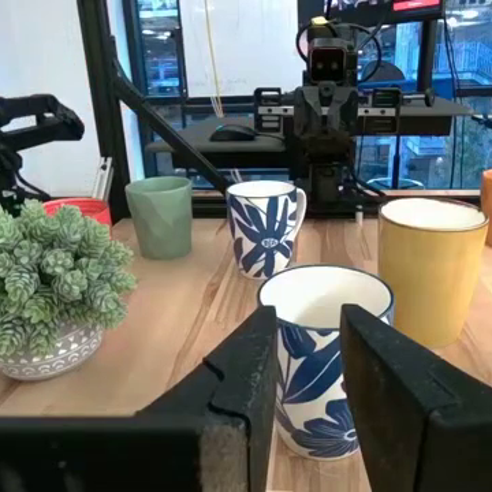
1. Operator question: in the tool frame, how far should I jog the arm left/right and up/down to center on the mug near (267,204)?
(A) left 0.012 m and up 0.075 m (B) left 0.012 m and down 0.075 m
(B)
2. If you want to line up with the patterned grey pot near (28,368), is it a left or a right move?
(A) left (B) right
(A)
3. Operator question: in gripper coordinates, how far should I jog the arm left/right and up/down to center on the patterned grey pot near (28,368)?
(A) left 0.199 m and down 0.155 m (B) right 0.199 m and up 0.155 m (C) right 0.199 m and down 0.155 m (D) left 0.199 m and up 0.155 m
(A)
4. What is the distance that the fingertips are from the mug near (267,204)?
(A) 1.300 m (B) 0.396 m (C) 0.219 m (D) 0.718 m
(B)
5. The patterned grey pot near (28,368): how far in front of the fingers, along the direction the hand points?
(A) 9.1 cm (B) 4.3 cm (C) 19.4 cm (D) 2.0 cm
(C)
